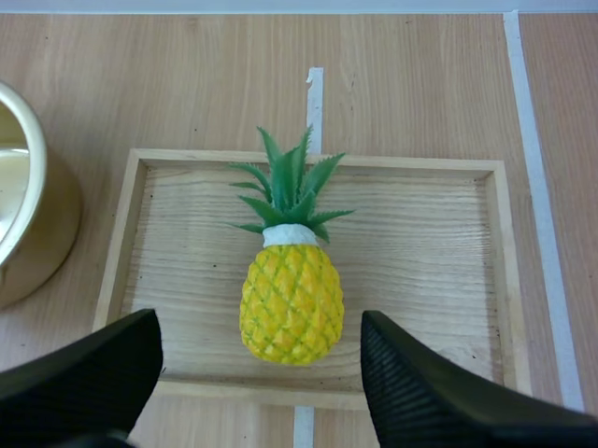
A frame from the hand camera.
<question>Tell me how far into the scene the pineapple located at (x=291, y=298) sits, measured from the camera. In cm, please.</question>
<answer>18.0 cm</answer>
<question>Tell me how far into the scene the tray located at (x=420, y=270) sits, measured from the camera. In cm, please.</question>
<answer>24.0 cm</answer>
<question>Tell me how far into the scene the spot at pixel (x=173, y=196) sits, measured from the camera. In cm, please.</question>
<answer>26.2 cm</answer>
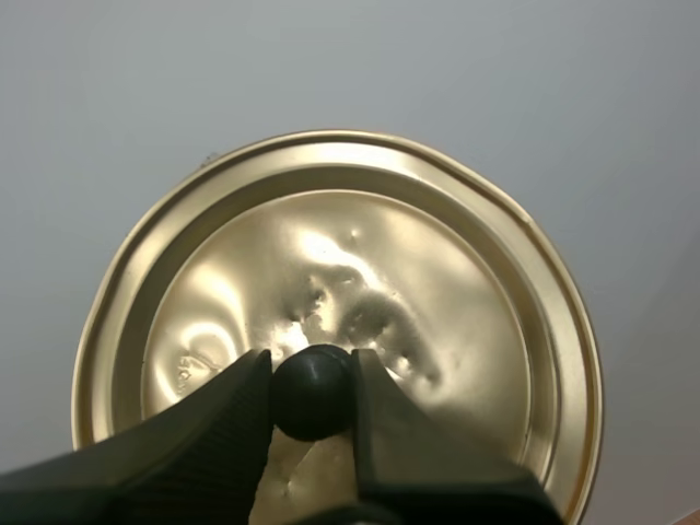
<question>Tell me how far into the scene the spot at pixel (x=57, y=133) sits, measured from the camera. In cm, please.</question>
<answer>36.1 cm</answer>
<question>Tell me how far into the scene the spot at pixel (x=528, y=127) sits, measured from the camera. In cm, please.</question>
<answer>36.4 cm</answer>
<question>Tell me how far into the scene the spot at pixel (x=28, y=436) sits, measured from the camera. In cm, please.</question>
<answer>41.9 cm</answer>
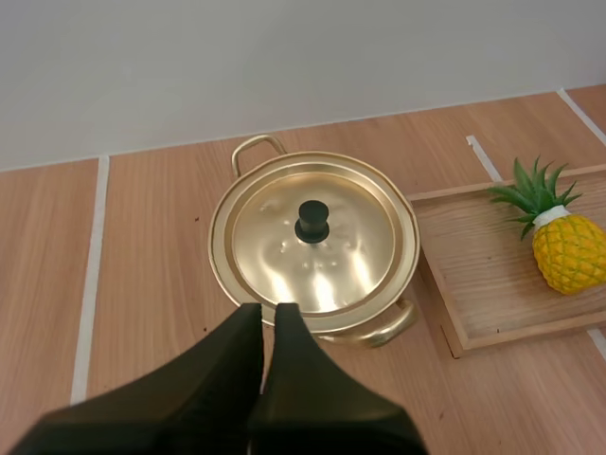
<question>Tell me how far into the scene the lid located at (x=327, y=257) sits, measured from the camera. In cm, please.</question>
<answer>28.6 cm</answer>
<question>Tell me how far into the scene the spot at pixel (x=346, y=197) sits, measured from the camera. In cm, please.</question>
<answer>32.0 cm</answer>
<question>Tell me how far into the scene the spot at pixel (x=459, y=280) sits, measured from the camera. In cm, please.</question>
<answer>34.7 cm</answer>
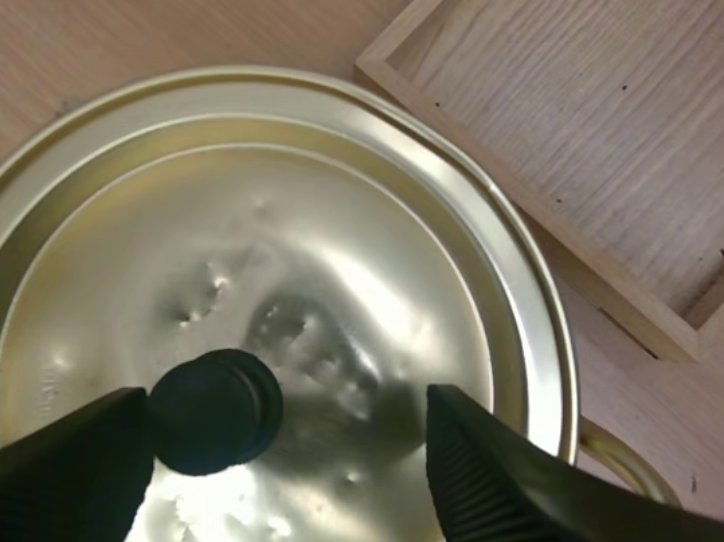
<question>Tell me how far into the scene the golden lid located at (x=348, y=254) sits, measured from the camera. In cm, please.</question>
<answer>13.6 cm</answer>
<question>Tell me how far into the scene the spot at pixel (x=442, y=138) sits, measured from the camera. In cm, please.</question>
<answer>13.5 cm</answer>
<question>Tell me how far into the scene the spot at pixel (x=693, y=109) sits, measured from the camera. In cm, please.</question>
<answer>20.5 cm</answer>
